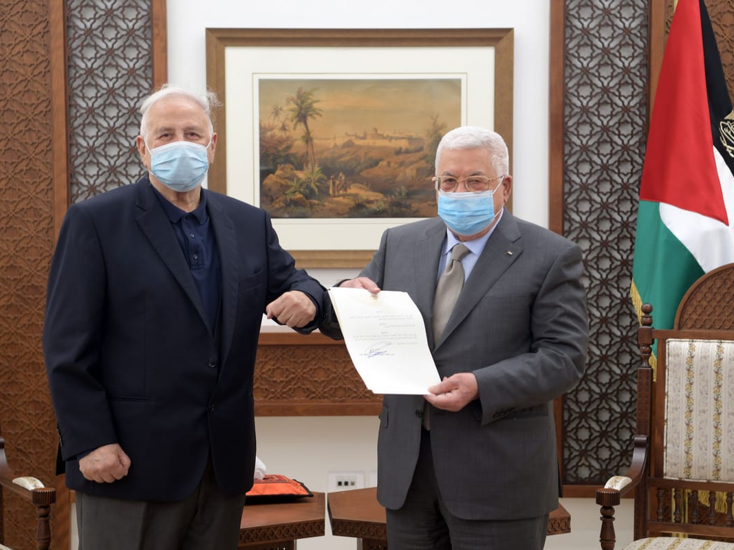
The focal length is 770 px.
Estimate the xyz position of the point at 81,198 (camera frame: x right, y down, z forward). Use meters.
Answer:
(-1.27, -0.34, 3.42)

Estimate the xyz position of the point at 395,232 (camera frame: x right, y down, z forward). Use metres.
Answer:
(0.07, -0.11, 2.02)

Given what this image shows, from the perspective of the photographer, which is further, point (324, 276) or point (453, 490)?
point (324, 276)

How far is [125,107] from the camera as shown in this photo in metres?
3.42

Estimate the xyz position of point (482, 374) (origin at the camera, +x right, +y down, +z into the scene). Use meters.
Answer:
(0.26, 0.22, 1.71)

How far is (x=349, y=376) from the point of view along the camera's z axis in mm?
3426

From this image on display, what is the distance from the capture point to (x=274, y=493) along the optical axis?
261cm

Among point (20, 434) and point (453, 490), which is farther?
point (20, 434)

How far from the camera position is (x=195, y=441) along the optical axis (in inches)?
69.2

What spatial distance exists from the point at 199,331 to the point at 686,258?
83.4 inches

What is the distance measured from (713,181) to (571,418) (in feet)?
3.94

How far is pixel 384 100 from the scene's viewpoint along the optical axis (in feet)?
11.4

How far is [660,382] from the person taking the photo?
2629mm

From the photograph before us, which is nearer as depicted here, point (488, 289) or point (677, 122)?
point (488, 289)

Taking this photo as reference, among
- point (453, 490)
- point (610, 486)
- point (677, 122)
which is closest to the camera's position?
point (453, 490)

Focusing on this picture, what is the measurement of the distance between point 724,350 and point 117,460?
6.35 ft

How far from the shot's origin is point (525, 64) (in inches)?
137

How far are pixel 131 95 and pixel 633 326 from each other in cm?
249

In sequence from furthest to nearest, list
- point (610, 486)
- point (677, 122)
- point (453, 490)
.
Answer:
point (677, 122) → point (610, 486) → point (453, 490)

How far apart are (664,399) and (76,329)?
1.90 meters

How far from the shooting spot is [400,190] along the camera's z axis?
138 inches

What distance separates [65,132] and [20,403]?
121cm

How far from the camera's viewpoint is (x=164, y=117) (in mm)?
1835
